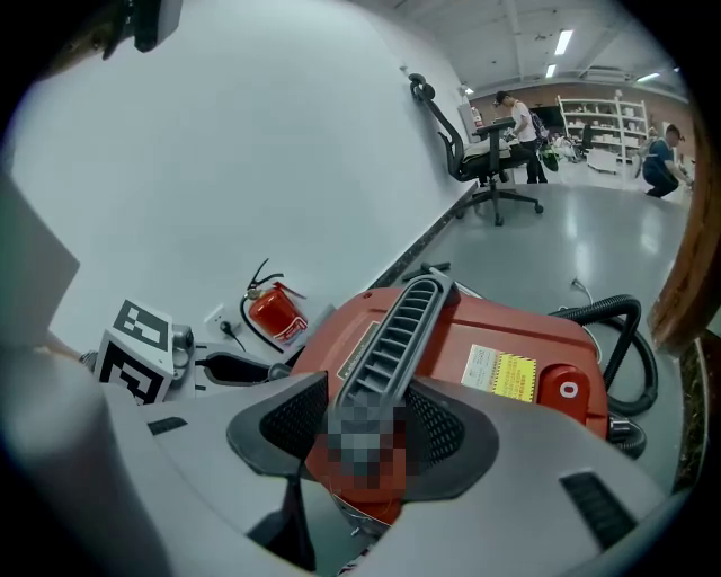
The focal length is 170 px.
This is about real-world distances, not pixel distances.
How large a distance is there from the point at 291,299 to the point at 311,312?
0.148 m

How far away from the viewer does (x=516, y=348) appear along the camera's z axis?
9.9 centimetres

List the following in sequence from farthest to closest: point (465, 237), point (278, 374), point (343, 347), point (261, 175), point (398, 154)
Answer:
point (465, 237)
point (398, 154)
point (261, 175)
point (278, 374)
point (343, 347)

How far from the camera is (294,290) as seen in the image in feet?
2.007

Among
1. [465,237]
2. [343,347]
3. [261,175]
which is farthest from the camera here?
[465,237]

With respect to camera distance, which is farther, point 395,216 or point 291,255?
point 395,216

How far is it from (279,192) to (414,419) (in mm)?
671

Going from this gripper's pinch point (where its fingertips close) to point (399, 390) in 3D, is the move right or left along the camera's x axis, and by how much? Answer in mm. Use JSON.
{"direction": "right", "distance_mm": 27}

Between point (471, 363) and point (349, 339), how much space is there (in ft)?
0.327

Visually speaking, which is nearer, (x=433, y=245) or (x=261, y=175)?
(x=261, y=175)

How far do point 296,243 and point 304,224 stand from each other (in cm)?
7.8

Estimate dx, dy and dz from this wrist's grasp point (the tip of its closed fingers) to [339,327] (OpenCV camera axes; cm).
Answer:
(-1.5, -1.8, 5.1)

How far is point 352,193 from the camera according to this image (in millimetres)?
684

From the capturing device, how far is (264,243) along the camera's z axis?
51.4cm

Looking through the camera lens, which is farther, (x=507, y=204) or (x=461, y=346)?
(x=507, y=204)

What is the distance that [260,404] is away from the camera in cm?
6.2

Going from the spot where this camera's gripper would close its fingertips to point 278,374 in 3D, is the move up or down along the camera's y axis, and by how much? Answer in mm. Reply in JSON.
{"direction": "down", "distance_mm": 40}

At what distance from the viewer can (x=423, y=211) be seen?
3.353ft

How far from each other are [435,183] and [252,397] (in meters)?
1.434

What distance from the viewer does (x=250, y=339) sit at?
526mm

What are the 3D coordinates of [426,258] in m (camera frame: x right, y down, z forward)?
(0.395, -0.193, 1.003)

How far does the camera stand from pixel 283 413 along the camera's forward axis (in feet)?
0.218

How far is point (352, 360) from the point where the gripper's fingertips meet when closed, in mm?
28

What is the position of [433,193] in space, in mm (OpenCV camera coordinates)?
(506, -693, 1069)

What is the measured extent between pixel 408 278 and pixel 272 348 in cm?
71.7

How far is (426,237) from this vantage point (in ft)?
3.528

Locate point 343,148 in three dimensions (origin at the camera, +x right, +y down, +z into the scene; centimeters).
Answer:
(-8.4, -61.4, 60.7)
